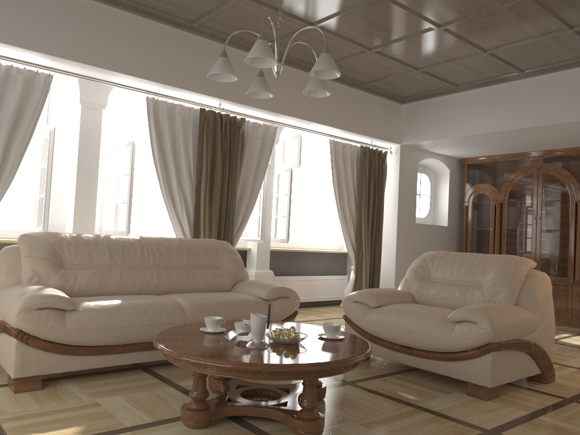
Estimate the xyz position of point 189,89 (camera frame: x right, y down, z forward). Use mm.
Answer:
(-963, -1223, 4809)

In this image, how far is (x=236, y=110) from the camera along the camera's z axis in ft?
17.9

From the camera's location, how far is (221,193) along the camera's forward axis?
5208 millimetres

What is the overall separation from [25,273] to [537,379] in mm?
3619

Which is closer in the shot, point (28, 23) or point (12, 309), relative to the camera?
point (12, 309)

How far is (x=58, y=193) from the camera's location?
4.90 meters

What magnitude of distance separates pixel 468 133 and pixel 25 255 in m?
4.97

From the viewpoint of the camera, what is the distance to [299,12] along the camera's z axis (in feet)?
14.3

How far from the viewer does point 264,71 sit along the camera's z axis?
5.38 meters

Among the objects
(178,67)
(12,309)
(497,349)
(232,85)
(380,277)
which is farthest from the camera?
(380,277)

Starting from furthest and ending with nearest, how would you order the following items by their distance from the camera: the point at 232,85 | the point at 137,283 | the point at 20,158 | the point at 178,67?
the point at 232,85 > the point at 178,67 > the point at 20,158 > the point at 137,283

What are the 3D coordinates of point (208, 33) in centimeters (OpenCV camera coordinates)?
(-79, -178, 485)

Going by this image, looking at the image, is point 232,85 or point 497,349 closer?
point 497,349

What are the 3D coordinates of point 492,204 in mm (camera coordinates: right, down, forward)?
(2954, -194, 7327)

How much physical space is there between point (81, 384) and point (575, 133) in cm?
564

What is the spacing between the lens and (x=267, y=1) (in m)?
4.18

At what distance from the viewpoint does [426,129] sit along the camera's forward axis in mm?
6571

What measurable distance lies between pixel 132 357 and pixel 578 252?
18.5 ft

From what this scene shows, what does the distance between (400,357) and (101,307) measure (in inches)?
81.8

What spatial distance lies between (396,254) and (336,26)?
3.33 m

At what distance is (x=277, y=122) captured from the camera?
5.63 metres

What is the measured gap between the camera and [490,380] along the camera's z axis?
3102 mm

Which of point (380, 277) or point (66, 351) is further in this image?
point (380, 277)
